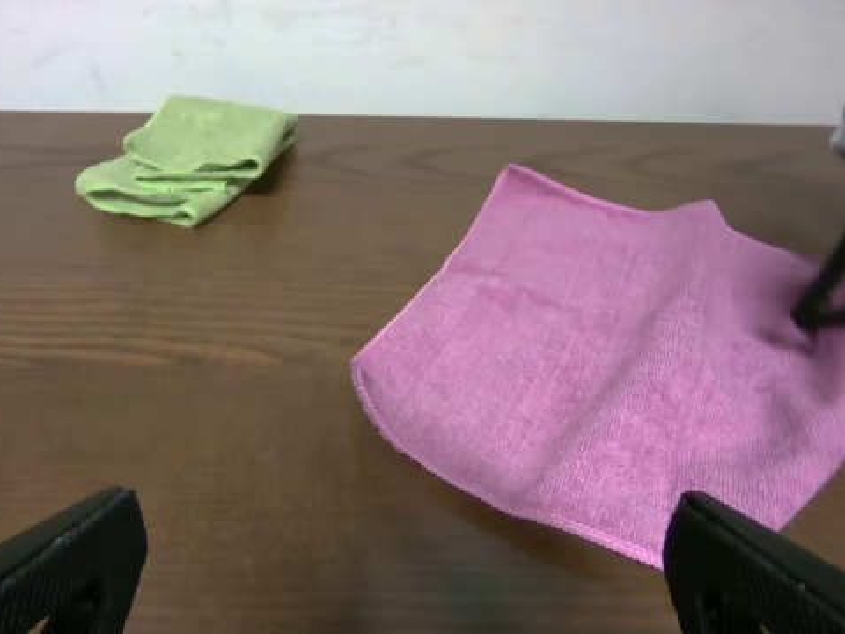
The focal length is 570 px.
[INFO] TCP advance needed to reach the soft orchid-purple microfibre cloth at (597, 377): 0.208 meters
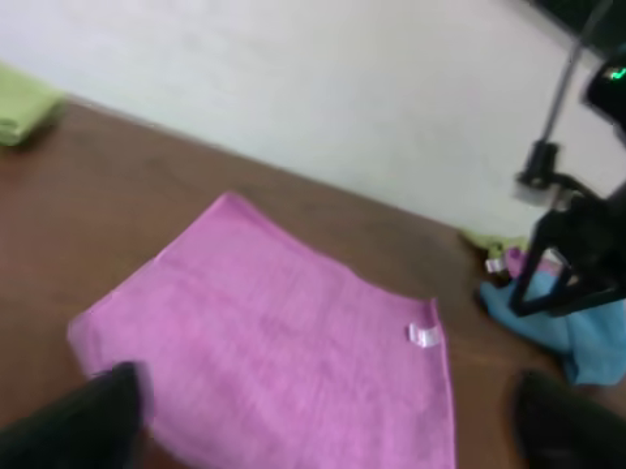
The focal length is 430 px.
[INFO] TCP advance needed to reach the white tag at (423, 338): 0.314 meters
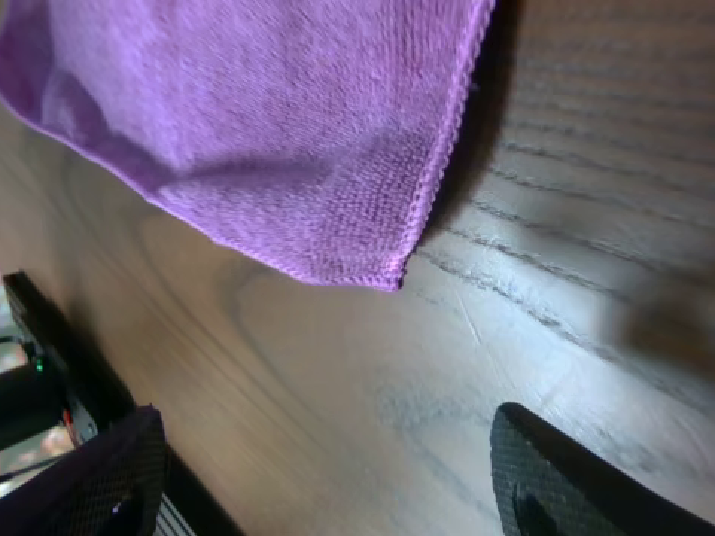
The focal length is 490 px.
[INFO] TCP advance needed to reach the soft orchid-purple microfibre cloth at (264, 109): 0.087 meters
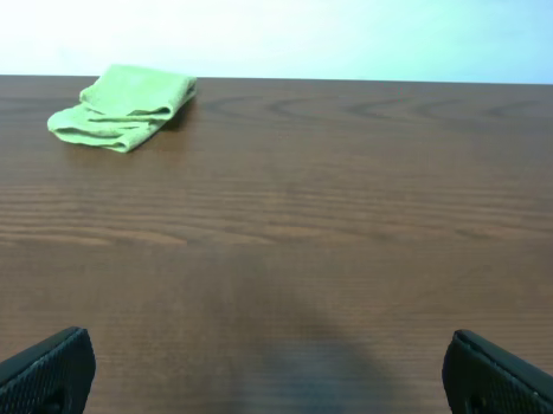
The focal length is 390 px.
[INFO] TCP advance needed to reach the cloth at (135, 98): 0.396 meters
